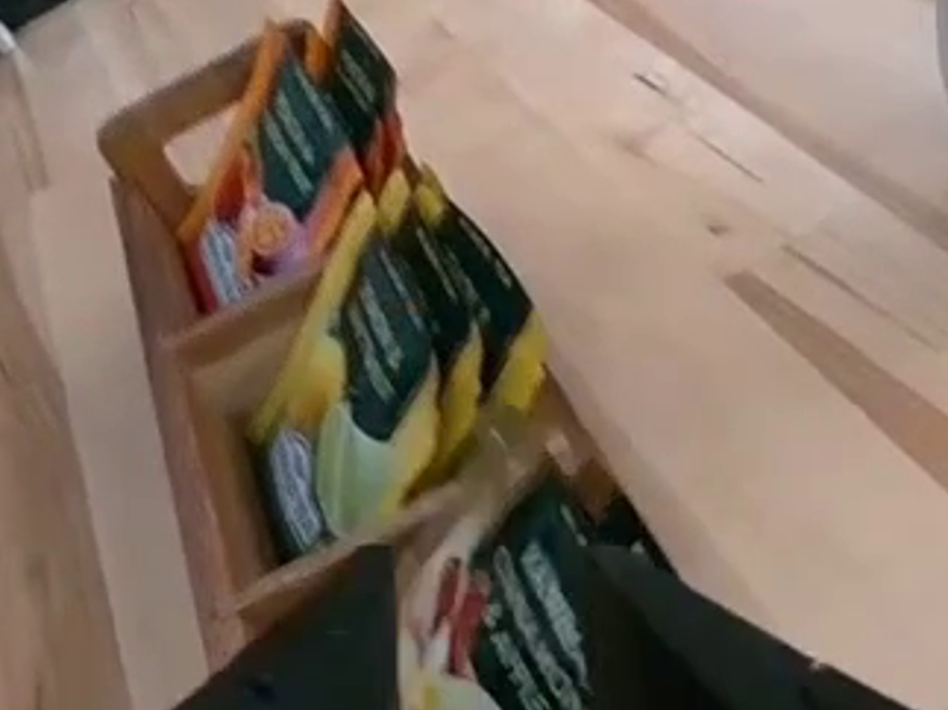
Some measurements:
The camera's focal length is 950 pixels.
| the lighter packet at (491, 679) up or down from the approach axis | down |
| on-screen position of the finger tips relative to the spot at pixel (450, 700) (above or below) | above |
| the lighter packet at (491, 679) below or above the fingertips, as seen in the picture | below |
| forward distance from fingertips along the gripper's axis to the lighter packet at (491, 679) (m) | 0.026 |
